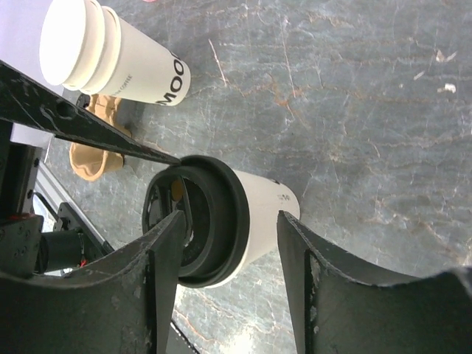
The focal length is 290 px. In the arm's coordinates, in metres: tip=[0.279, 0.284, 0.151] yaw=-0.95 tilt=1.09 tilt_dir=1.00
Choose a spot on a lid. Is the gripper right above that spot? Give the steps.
Lid: at (63, 33)
Spot straight below the gripper: (321, 213)
Gap right in the picture ≈ -0.182 m
Gap up in the picture ≈ 0.166 m
Picture right, in the arm's axes = (cos(yaw), sin(yaw)) = (cos(-0.95), sin(-0.95)) = (0.582, -0.813)
Picture up, in the arm's axes = (-sin(yaw), cos(yaw)) = (0.813, 0.582)
Move = gap right × picture right + gap up × picture up = -0.182 × (0.582, -0.813) + 0.166 × (0.813, 0.582) = (0.029, 0.245) m
Target = tip + move = (0.279, 0.284) + (0.029, 0.245) = (0.308, 0.529) m
Distance to move = √(0.029² + 0.245²) = 0.247 m
Lined up (within 0.02 m)? 0.247 ≥ 0.02, so no
